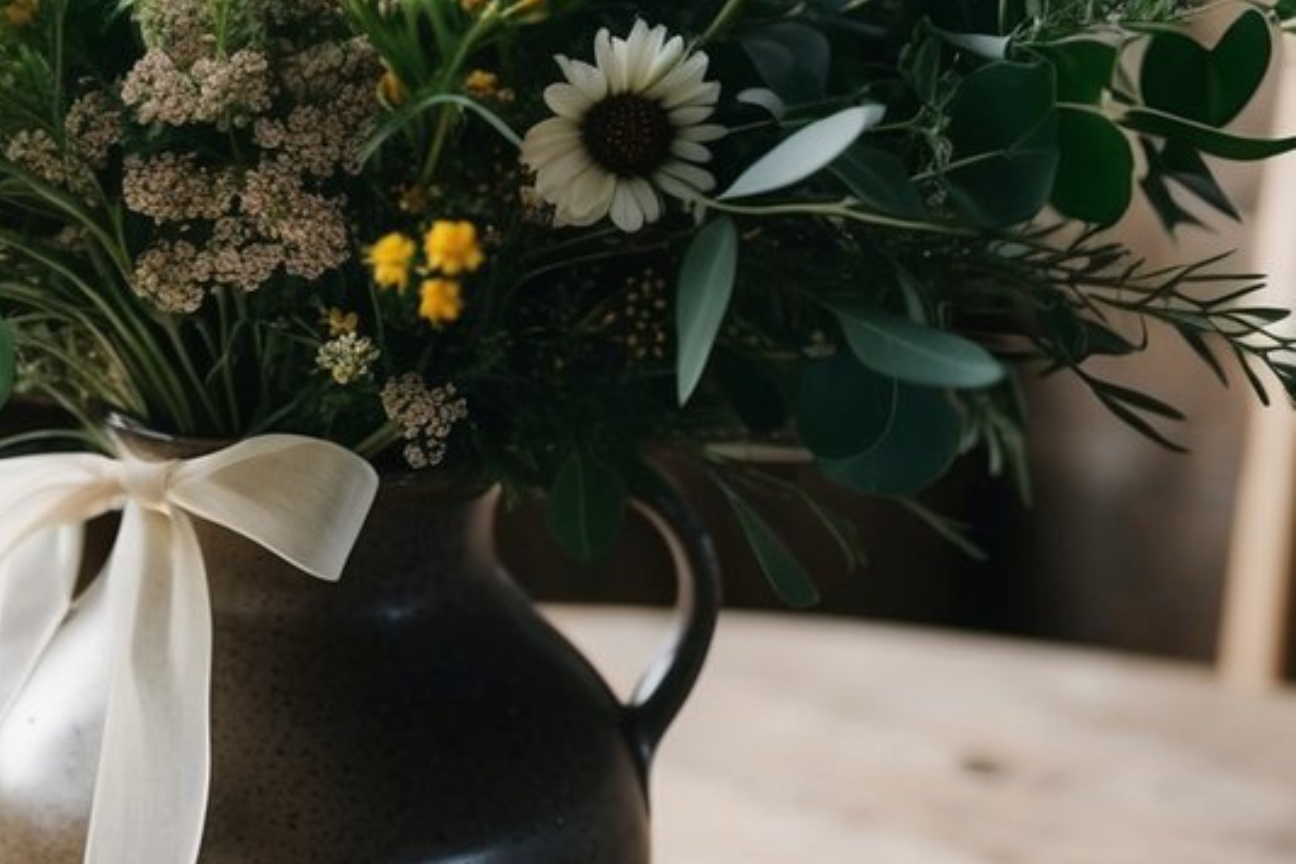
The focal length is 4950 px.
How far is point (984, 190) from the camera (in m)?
1.219
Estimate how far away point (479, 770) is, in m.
1.281
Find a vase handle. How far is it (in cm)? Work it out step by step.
Position in the image: (685, 627)
Edge pixels: (641, 782), (680, 493)
Span in pixels = √((680 - 641)² + (782 - 493)²) = 292 px
True span ≈ 7.9 cm
Depth = focal length × true span / span in pixels = 4950 × 7.9 / 292 = 133.9 cm
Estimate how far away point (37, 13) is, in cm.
124.3
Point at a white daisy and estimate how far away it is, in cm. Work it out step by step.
Position in the image: (627, 132)
Edge pixels: (559, 222), (685, 44)
Span in pixels = √((685 - 559)² + (222 - 44)²) = 218 px
True span ≈ 5.2 cm
Depth = focal length × true span / span in pixels = 4950 × 5.2 / 218 = 118.1 cm
